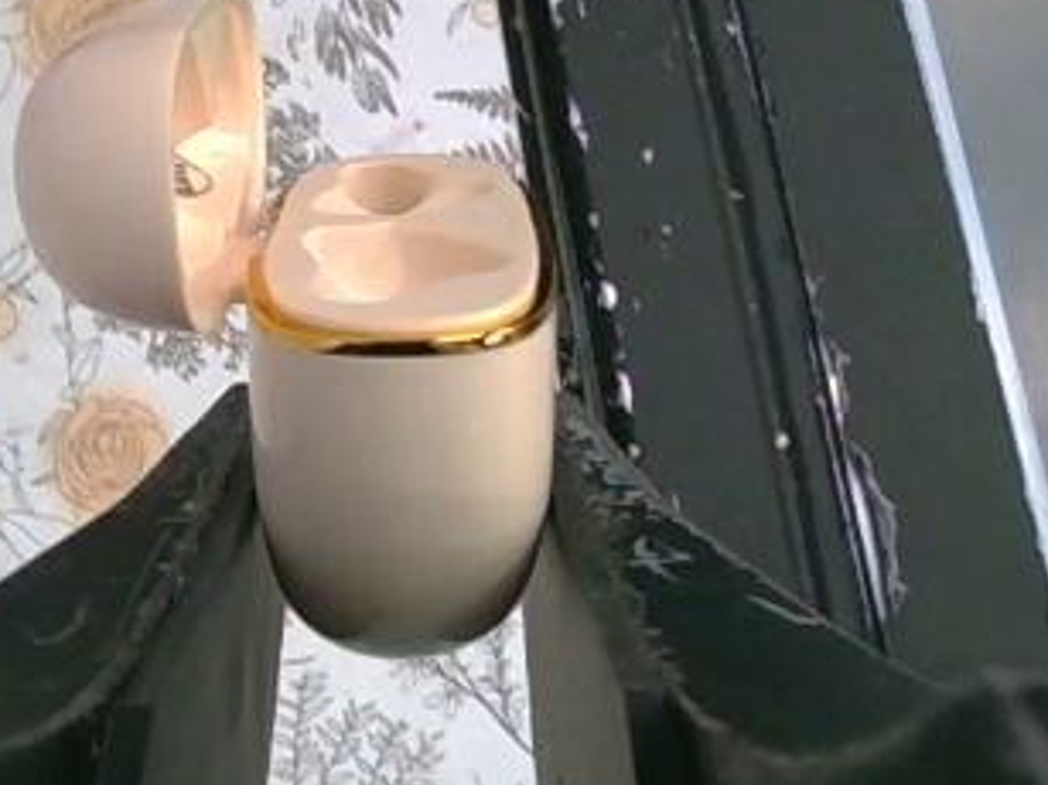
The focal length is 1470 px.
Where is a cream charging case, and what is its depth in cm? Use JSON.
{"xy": [390, 288], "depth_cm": 10.1}
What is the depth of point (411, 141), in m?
0.38
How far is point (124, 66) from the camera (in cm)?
10.1
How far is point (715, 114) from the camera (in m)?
0.42
